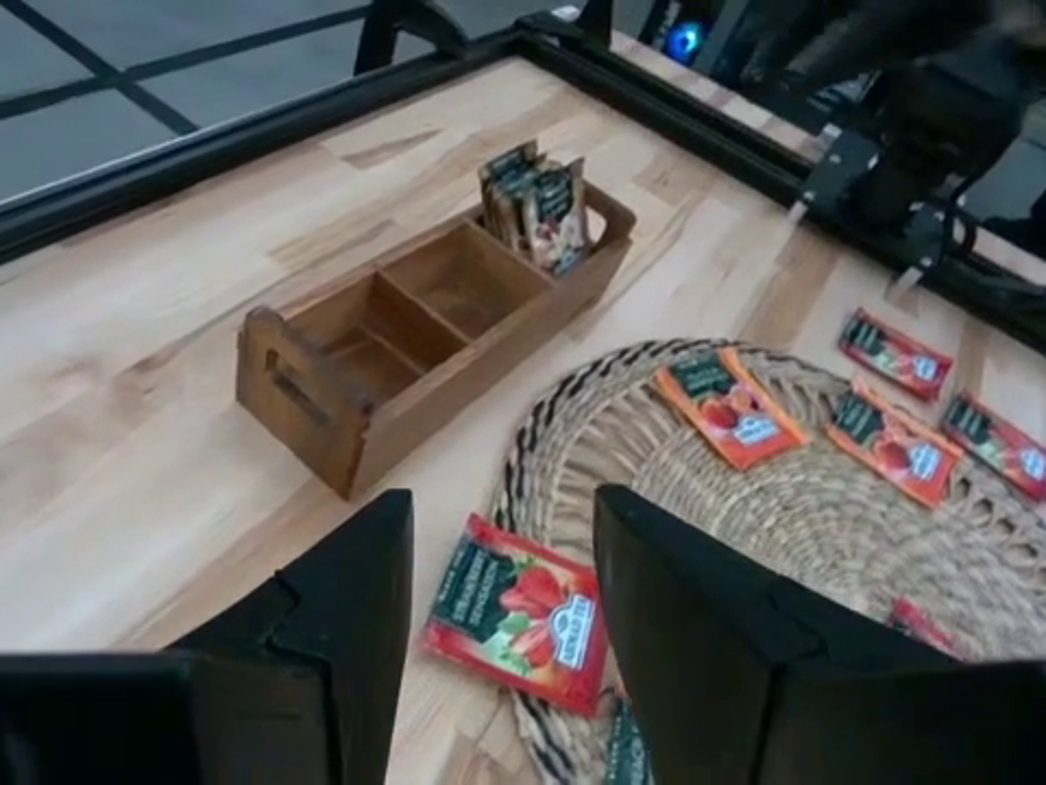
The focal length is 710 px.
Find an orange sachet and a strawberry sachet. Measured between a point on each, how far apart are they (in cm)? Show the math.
Orange sachet: at (709, 384), depth ~ 42.0 cm
Strawberry sachet: at (515, 624), depth ~ 28.6 cm
Offset in the image plane ~ 16.3 cm
Depth offset = 42.0 - 28.6 = 13.4 cm
Total distance = sqrt(offset in the image plane**2 + depth offset**2) = sqrt(16.3**2 + 13.4**2) = 21.1 cm
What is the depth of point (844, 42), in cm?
34.3
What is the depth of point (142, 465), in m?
0.301
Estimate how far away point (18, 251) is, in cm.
35.8
